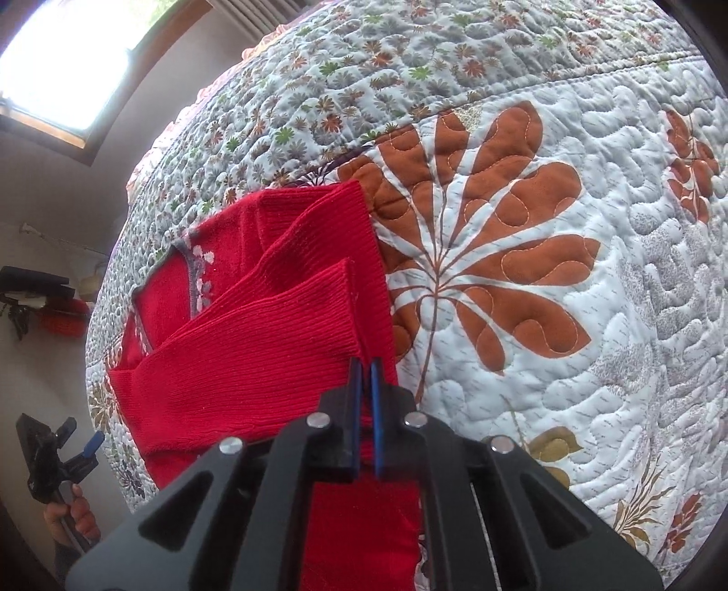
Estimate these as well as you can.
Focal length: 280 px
Input: How far is the floral quilted bedspread located at 569,282 from where the picture was taken?
Output: 0.108 meters
Input: How far is pixel 457,179 from where the picture was taken?
Output: 0.135 meters
Input: How far is pixel 424,313 from where the picture was taken?
Output: 0.142 meters
Input: How far is pixel 523,196 from where the picture was taken?
Output: 0.120 meters
Input: How far is pixel 489,332 from where the picture was taken?
Output: 0.125 meters
Input: How far is pixel 463,350 from where the picture was taken?
Output: 0.130 meters
Input: Estimate the camera's range to pixel 322,434.
Output: 0.073 meters
